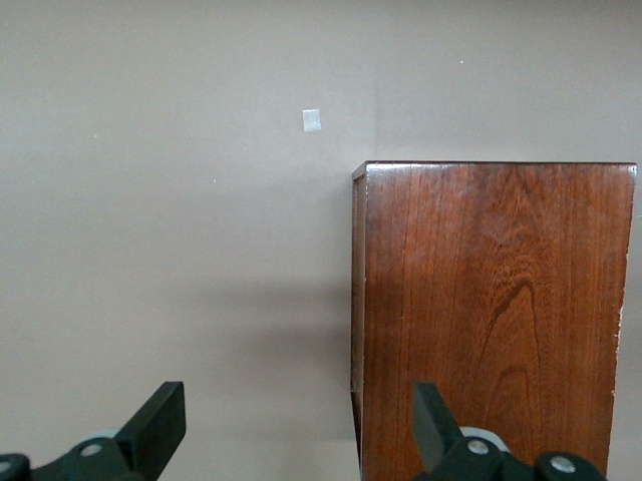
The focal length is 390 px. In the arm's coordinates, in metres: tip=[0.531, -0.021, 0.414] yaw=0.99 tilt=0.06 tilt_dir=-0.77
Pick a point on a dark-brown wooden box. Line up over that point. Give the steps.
Dark-brown wooden box: pixel (489, 266)
Where the gripper would land: (320, 245)
Gap right in the picture ≈ 0.166 m
Gap up in the picture ≈ 0.007 m (as if seen from straight overhead; perspective puts the point's pixel below the landing spot)
Picture right, in the arm's axes = (cos(yaw), sin(yaw)) = (cos(0.99), sin(0.99)) = (0.549, 0.836)
Picture up, in the arm's axes = (-sin(yaw), cos(yaw)) = (-0.836, 0.549)
Move = gap right × picture right + gap up × picture up = 0.166 × (0.549, 0.836) + 0.007 × (-0.836, 0.549) = (0.085, 0.143) m
Goal = tip + move = (0.531, -0.021) + (0.085, 0.143) = (0.616, 0.122) m
Length of the move = √(0.085² + 0.143²) = 0.166 m
Lined up before the move (within 0.02 m)? 0.166 ≥ 0.02, so no
